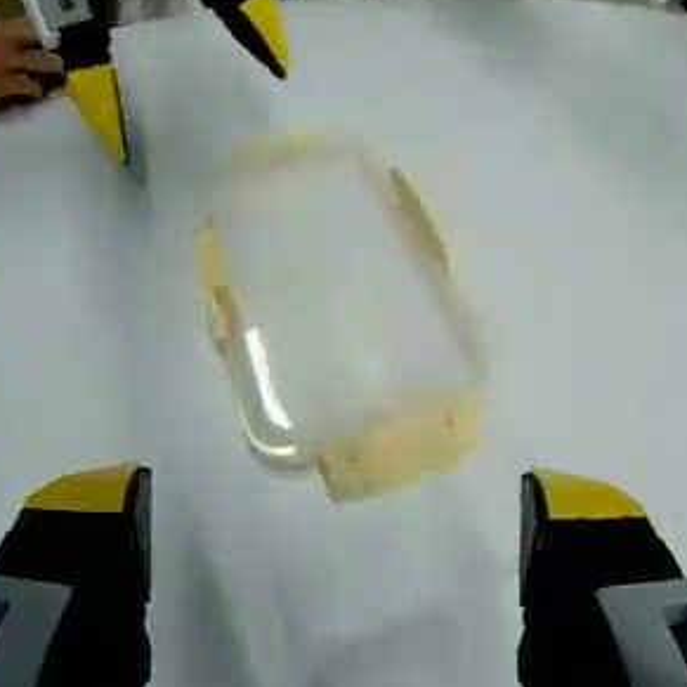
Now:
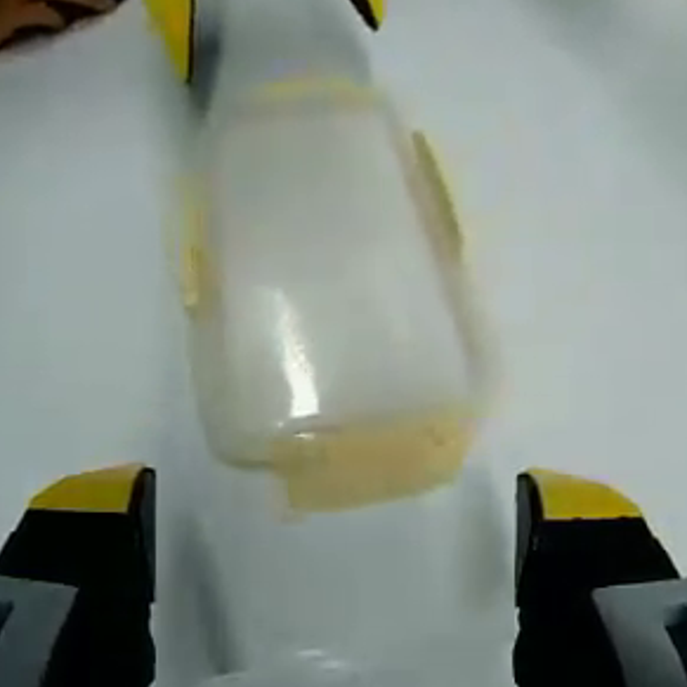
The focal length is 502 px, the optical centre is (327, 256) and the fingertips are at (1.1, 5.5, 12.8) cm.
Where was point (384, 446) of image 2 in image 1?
[404, 436]
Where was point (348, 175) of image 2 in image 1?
[333, 214]
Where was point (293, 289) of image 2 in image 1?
[302, 314]
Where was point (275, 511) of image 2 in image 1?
[316, 505]
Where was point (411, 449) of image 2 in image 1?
[430, 435]
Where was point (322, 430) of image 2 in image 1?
[350, 429]
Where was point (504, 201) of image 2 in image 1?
[473, 220]
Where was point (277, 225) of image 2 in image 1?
[277, 262]
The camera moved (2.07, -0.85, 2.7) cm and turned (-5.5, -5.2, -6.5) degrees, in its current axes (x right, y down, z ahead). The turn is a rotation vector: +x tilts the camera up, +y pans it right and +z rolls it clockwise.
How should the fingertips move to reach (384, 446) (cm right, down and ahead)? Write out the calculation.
Same point in image 1: (404, 436)
Lens distortion: small
Without the rotation = (404, 436) rotated by (5.5, 5.2, 6.5) degrees = (430, 396)
Parallax in y = 396 − 446 = -50 px
Pixels from centre = 396 − 256 = 140 px
Depth = (focal length × move down − pixels from centre × move ahead) ÷ parallax = (502 × (-0.85) − 140 × 2.7) ÷ (-50) = (-426.7 − 378) ÷ (-50) = -804.7 ÷ (-50) = 16.1 cm
Right of the camera ≈ 1.9 cm
Down from the camera ≈ 6.5 cm
From the fingertips = (right, down, depth) − fingertips = (1.9, 6.5, 16.1) − (1.1, 5.5, 12.8) = (0.8, 1.0, 3.3) cm
Between the fingers? no
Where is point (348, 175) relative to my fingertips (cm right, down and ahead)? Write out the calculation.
Same point in image 1: (333, 214)
Lens distortion: small
Without the rotation = (333, 214) rotated by (5.5, 5.2, 6.5) degrees = (387, 168)
Parallax in x = 387 − 348 = 39 px
Pixels from centre = 387 − 327 = 60 px
Depth = (focal length × move right − pixels from centre × move ahead) ÷ parallax = (502 × 2.07 − 60 × 2.7) ÷ 39 = (1039.14 − 162) ÷ 39 = 877.14 ÷ 39 = 22.5 cm
Right of the camera = (x − centre x) × depth ÷ focal length = (348 − 327) × 22.5 ÷ 502 = 0.9 cm
Down from the camera = (y − centre y) × depth ÷ focal length = (175 − 256) × 22.5 ÷ 502 = -3.6 cm
From the fingertips = (right, down, depth) − fingertips = (0.9, -3.6, 22.5) − (1.1, 5.5, 12.8) = (-0.2, -9.1, 9.7) cm
Between the fingers? no
